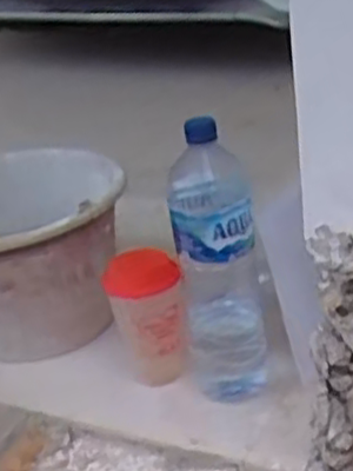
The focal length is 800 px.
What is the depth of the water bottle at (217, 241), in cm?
88.8
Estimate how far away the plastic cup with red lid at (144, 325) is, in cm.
93.1
